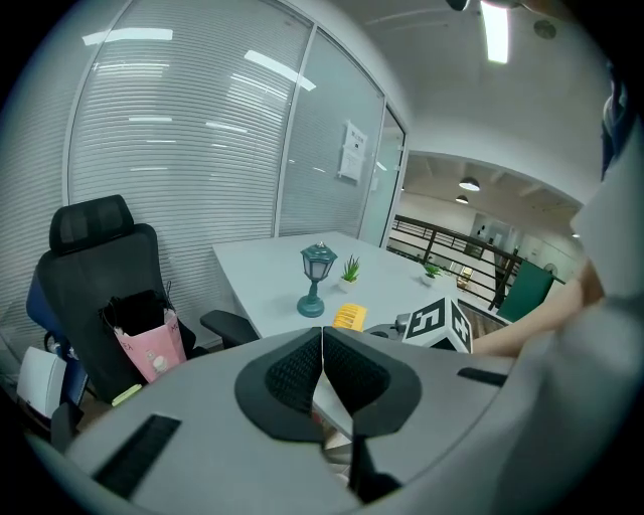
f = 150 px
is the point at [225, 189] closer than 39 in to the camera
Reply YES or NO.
YES

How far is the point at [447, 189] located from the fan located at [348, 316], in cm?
423.9 cm

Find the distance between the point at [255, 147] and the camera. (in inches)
26.2 in

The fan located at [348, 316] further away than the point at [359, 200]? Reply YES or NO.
NO

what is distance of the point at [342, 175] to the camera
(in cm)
121.3 cm

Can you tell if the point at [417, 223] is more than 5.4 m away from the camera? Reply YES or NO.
NO

